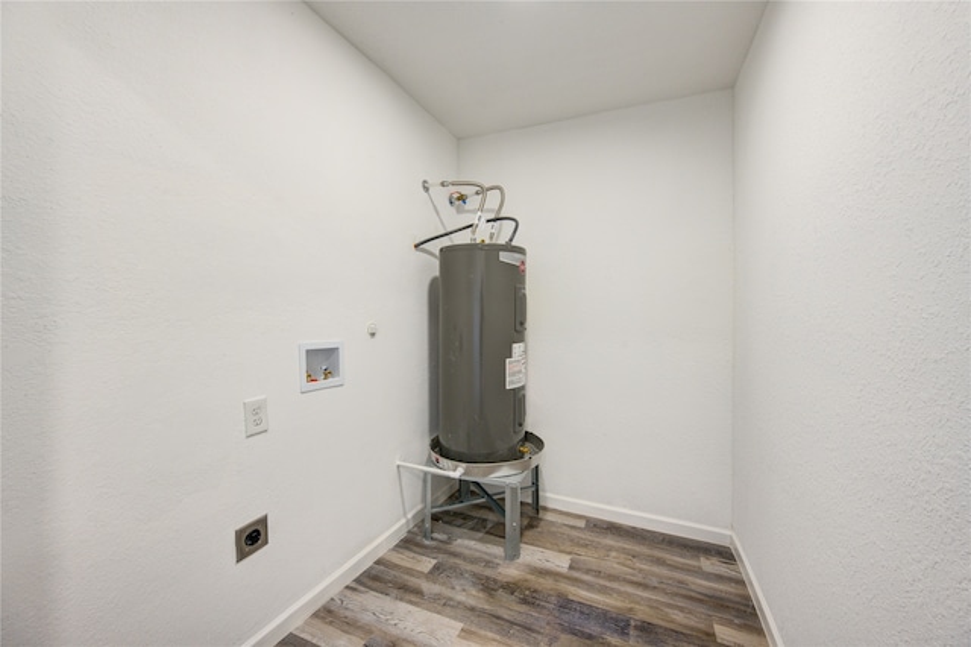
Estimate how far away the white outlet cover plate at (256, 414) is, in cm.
121.9
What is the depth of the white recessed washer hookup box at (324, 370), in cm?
148.7
